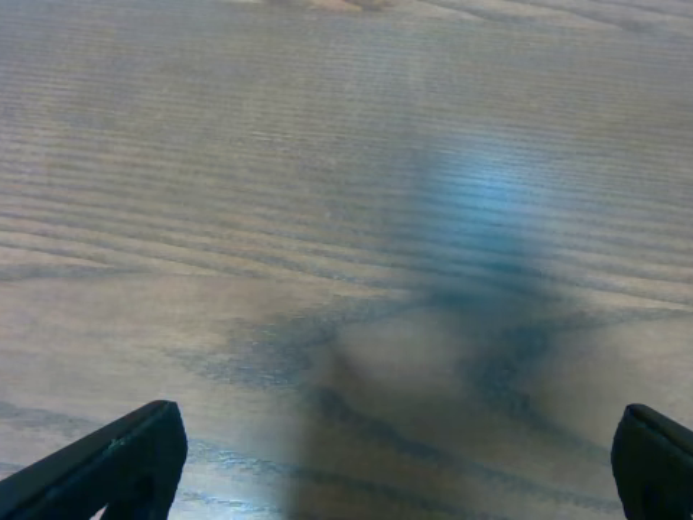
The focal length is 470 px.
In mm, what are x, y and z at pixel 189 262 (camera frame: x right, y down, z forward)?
(-71, 1, 222)

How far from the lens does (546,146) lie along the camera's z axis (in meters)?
0.236

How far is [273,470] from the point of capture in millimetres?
182

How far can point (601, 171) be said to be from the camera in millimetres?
228

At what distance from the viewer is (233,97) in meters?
0.261

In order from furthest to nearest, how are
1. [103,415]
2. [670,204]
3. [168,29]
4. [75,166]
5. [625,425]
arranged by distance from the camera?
1. [168,29]
2. [75,166]
3. [670,204]
4. [103,415]
5. [625,425]

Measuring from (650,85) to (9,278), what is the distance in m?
0.341

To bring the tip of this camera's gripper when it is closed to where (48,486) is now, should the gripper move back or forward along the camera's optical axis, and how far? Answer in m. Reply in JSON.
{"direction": "back", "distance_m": 0.029}

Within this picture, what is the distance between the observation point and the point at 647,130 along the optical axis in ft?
0.776

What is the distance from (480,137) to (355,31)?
10.3 centimetres

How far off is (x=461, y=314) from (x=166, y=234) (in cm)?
14.1

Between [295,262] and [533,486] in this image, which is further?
[295,262]

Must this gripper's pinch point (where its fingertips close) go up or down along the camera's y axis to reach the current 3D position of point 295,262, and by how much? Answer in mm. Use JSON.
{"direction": "up", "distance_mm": 33}

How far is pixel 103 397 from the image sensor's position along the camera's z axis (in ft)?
0.652

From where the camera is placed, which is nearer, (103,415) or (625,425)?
(625,425)

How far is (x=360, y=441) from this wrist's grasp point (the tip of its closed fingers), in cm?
9.7

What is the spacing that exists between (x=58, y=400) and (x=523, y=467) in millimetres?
187

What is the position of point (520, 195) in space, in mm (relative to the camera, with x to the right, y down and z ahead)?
(86, -32, 224)

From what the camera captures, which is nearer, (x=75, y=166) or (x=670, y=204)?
(x=670, y=204)

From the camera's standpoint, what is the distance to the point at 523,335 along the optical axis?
19.6cm

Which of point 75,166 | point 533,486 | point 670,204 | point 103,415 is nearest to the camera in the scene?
point 533,486

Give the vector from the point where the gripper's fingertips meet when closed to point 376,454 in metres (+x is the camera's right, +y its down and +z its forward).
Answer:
(0.003, 0.042, 0.087)

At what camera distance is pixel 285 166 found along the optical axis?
0.788 ft

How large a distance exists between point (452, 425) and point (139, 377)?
0.129 meters

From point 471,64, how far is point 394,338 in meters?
0.167

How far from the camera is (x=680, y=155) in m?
0.229

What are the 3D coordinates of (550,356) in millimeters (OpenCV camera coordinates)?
(87, 41, 192)
